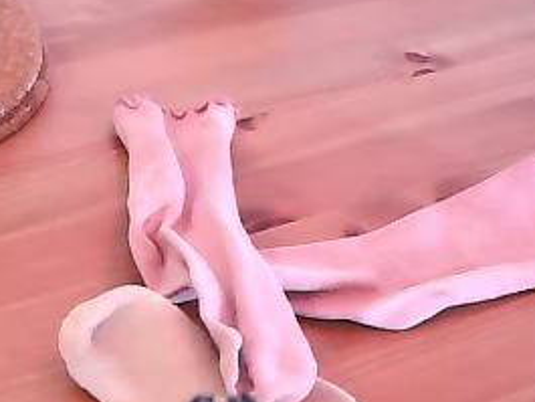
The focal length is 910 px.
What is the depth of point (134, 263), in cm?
47.0
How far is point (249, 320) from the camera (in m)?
0.400
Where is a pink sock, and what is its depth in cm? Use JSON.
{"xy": [188, 243], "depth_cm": 43.7}
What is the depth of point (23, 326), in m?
0.437
